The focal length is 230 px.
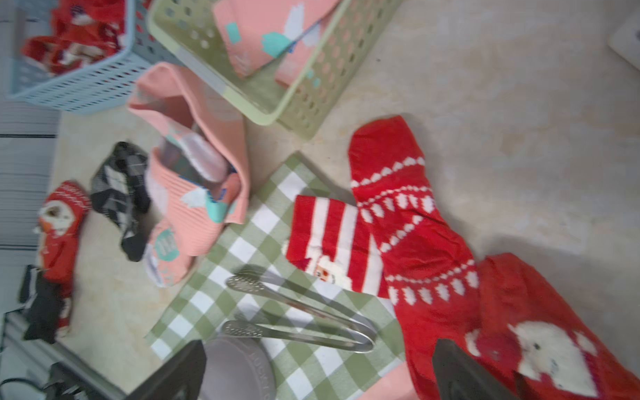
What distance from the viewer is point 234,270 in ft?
0.94

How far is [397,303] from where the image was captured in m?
0.19

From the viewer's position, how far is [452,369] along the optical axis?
0.251 feet

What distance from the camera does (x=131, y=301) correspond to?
36.9 centimetres

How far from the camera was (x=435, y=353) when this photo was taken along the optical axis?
8.8cm

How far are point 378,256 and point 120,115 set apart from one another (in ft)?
1.58

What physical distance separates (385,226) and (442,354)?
136 mm

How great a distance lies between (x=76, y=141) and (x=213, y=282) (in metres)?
0.42

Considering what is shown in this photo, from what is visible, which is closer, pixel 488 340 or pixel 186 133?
pixel 488 340

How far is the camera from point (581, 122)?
0.624 feet

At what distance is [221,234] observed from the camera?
27.5cm

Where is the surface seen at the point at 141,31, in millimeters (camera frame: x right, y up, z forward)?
(-210, 185, 286)

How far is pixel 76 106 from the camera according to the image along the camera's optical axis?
40.3cm

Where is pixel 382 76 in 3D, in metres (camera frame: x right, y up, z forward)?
(0.066, 0.120, 0.252)

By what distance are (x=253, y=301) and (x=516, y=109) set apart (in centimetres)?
32.3

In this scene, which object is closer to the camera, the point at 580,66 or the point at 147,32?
the point at 580,66

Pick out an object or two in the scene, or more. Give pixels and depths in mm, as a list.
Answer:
- loose red socks [407, 221]: 218 mm
- checked cloth [267, 228]: 267 mm

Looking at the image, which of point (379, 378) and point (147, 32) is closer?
point (379, 378)
